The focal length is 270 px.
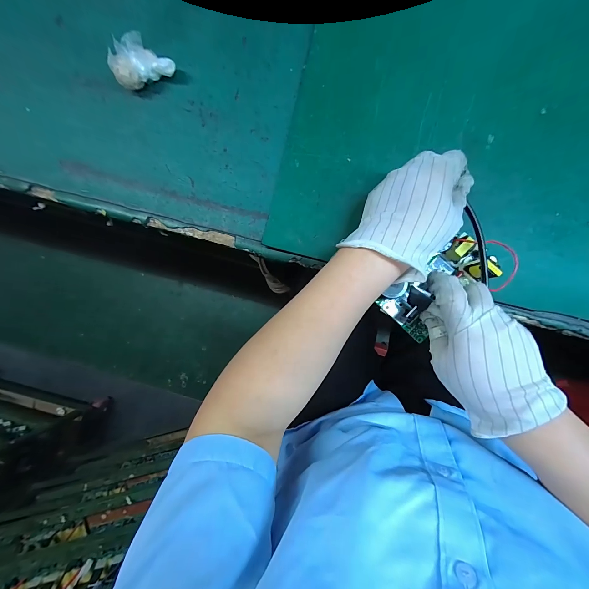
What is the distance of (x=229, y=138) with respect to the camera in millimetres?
322

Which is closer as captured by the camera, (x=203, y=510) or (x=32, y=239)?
(x=203, y=510)

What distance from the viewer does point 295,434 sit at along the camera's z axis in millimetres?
359

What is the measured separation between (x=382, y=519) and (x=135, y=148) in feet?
1.481

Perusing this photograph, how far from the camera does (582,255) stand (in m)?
0.298

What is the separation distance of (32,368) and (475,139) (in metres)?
1.508

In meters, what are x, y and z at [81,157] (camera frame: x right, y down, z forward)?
(-0.268, -0.173, 0.335)

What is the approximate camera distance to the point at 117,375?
1.100 meters

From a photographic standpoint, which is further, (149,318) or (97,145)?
(149,318)

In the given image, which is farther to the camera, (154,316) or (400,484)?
(154,316)

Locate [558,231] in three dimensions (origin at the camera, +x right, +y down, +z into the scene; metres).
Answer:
(0.294, -0.070, 0.297)

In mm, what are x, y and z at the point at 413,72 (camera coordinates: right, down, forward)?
(138, -258, 310)

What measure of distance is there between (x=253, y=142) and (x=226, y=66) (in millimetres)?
101

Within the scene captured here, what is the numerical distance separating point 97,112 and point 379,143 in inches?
13.83

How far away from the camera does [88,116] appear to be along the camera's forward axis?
1.095ft

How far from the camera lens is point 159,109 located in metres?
0.330

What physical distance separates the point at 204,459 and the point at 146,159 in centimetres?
34.0

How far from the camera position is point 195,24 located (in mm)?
328

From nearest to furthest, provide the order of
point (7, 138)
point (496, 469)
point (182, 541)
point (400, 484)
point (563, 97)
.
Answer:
point (182, 541) → point (400, 484) → point (496, 469) → point (563, 97) → point (7, 138)

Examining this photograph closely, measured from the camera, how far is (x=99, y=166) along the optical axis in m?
0.333

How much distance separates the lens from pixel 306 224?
31.1 cm

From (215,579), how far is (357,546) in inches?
3.46

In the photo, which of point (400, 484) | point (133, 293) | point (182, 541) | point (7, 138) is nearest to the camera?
point (182, 541)
